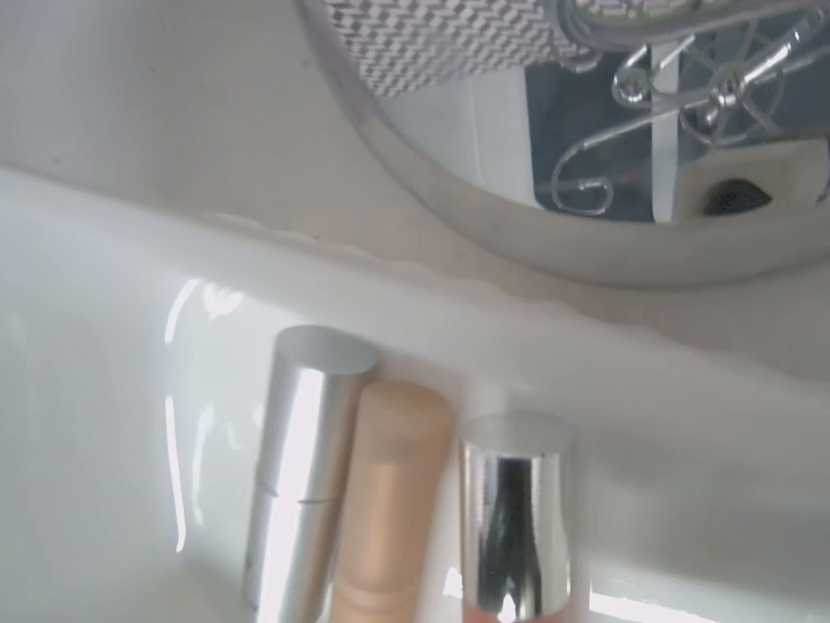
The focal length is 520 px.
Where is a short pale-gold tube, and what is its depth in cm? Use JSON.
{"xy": [405, 417], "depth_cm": 11.6}
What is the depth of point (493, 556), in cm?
10.3
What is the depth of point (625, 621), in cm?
11.6
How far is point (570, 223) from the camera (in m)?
0.094
